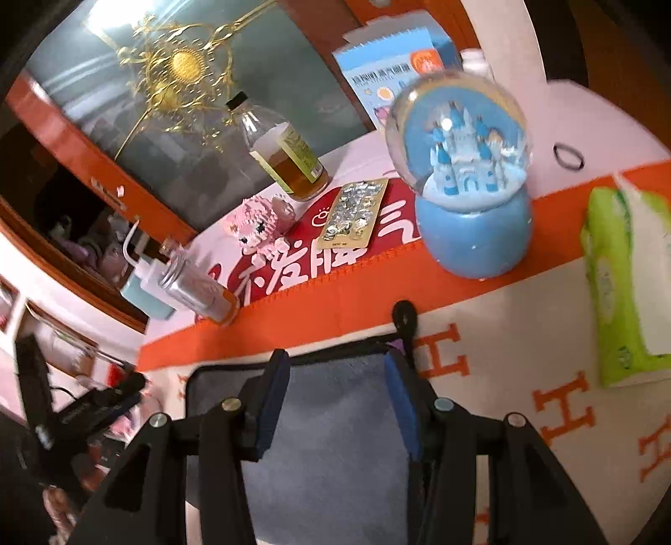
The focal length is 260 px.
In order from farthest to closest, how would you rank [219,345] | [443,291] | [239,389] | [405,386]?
1. [219,345]
2. [239,389]
3. [443,291]
4. [405,386]

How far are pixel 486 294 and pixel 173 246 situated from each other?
66.6 cm

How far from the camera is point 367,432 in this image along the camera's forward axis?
169mm

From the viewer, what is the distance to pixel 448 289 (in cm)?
20.2

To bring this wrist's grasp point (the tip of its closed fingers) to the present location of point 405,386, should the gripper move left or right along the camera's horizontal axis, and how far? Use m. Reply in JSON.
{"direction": "right", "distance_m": 0.025}

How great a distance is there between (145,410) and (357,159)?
0.55m

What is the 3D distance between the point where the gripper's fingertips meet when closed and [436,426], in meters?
0.07

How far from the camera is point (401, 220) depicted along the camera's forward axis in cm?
26.9

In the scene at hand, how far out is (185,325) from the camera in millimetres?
404

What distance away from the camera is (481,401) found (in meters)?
0.15

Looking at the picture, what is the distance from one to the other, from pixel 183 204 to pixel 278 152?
40.7 centimetres

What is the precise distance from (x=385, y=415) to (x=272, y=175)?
13.42 inches

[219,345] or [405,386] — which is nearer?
[405,386]

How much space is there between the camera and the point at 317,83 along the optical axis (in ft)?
1.23

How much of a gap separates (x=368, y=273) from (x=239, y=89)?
43.7 centimetres

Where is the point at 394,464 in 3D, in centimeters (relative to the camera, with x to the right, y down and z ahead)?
(4.1, 12.6, 14.9)

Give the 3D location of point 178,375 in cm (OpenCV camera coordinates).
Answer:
(-25.8, 14.2, 34.3)

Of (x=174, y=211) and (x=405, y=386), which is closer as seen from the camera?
(x=405, y=386)

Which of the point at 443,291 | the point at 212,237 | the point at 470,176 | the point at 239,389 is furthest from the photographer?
the point at 212,237

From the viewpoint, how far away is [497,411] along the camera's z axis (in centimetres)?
13.7

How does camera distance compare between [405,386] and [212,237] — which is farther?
[212,237]

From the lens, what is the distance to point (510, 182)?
0.13 meters

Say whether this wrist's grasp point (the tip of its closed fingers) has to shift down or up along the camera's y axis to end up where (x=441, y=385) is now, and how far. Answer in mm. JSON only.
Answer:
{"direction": "down", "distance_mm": 35}

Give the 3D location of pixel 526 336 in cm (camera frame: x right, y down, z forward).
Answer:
(14.1, 3.5, 15.0)

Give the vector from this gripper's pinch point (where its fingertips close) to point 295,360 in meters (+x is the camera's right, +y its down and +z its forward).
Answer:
(-0.041, 0.033, 0.109)

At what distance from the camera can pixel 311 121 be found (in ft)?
1.46

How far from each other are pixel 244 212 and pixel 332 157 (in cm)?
21.6
